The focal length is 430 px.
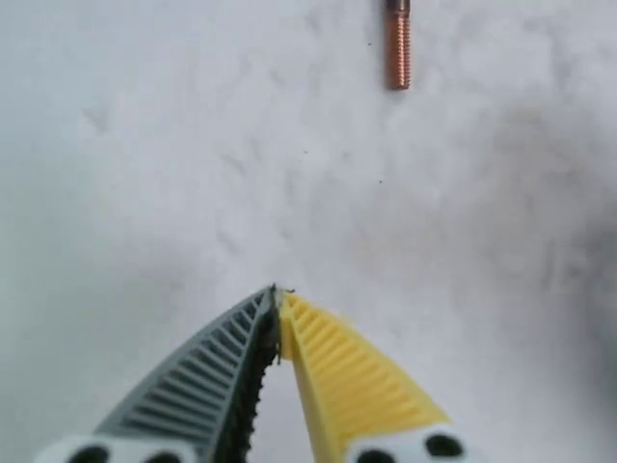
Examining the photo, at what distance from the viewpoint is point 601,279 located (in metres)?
0.193

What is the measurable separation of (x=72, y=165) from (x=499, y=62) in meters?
0.202

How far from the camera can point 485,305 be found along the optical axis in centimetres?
20.1

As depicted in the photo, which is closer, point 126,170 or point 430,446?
point 430,446

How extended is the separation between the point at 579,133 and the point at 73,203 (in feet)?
0.772

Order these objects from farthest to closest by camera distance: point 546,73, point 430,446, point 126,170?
point 126,170, point 546,73, point 430,446

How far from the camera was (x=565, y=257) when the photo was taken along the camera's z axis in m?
0.194

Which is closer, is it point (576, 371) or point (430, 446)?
point (430, 446)

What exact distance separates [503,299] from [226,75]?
0.534ft

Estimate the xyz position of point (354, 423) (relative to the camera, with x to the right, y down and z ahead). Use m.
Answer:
(0.009, 0.037, 0.084)

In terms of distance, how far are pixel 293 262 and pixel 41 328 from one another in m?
0.138

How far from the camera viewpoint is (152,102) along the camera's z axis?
20.5 centimetres

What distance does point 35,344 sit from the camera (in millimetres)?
230

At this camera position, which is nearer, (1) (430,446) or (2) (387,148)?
(1) (430,446)

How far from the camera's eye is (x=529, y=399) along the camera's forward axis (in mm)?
205

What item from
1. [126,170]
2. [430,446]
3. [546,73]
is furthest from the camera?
[126,170]

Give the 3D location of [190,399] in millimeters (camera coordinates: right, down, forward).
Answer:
(-24, 34, 89)

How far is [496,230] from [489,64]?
0.072 metres

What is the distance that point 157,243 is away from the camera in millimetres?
214

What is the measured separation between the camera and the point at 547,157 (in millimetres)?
189

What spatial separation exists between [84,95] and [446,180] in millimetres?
174

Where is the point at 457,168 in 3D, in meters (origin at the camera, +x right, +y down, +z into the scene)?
(0.065, -0.028, 0.194)

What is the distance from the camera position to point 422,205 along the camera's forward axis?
19.8cm
